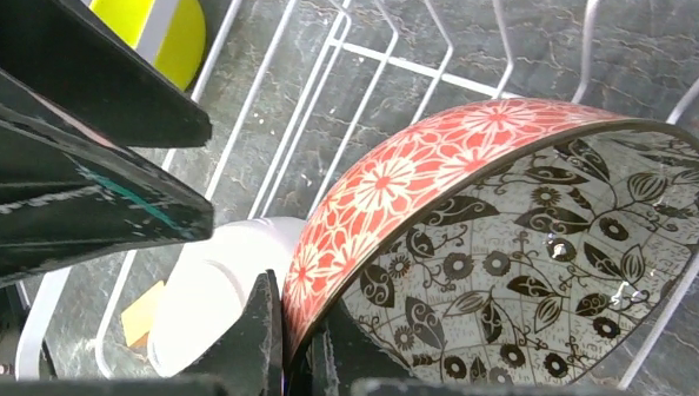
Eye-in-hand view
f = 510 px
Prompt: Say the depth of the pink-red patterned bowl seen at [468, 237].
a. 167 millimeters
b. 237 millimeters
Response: a. 167 millimeters

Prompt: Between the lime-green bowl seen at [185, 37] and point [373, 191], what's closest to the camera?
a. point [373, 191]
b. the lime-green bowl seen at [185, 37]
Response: a. point [373, 191]

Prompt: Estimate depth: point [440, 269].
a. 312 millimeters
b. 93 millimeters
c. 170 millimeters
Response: c. 170 millimeters

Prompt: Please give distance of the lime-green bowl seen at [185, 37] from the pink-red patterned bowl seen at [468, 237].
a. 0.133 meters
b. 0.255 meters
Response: b. 0.255 meters

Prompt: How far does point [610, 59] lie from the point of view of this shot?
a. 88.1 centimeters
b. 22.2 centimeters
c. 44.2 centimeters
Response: b. 22.2 centimeters

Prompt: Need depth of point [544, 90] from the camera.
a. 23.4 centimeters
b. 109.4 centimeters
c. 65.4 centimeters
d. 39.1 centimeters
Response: a. 23.4 centimeters

